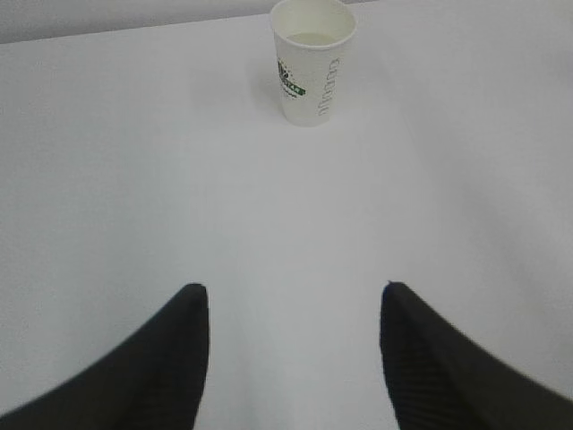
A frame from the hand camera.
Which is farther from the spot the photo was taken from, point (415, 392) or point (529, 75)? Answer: point (529, 75)
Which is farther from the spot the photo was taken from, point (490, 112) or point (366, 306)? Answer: point (490, 112)
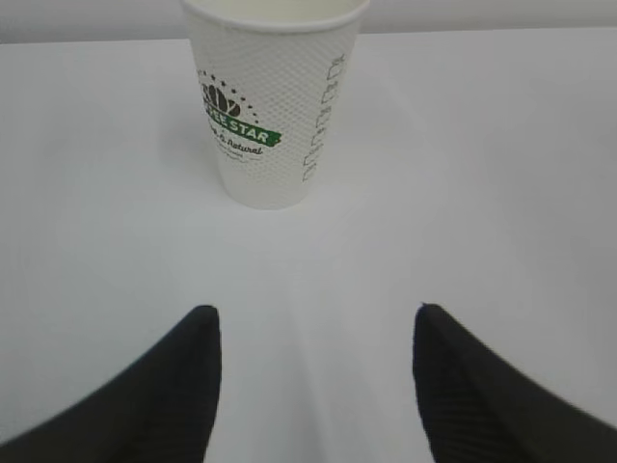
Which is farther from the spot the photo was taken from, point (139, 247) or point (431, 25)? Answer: point (431, 25)
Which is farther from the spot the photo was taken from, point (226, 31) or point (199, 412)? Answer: point (226, 31)
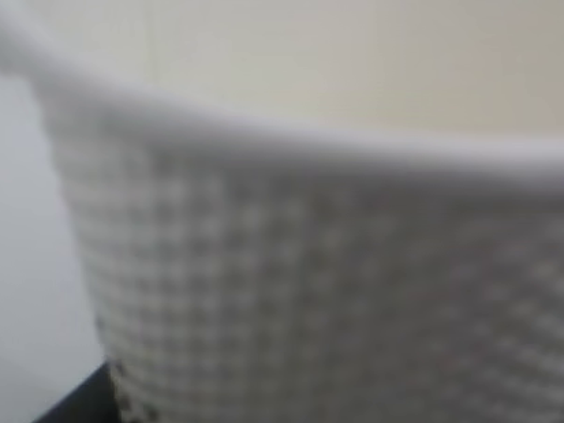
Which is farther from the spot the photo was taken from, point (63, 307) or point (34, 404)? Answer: point (63, 307)
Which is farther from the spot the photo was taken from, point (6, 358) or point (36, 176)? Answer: point (36, 176)
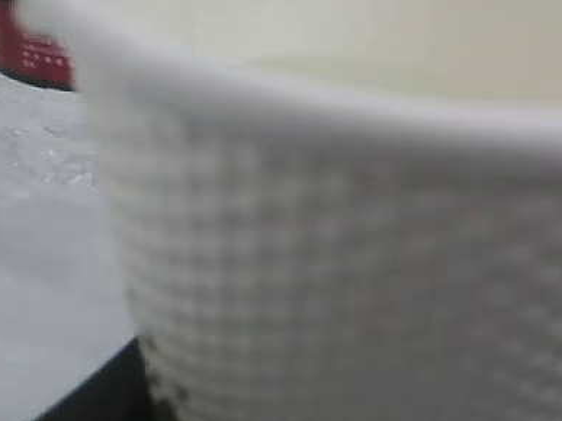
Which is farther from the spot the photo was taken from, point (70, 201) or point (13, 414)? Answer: point (70, 201)
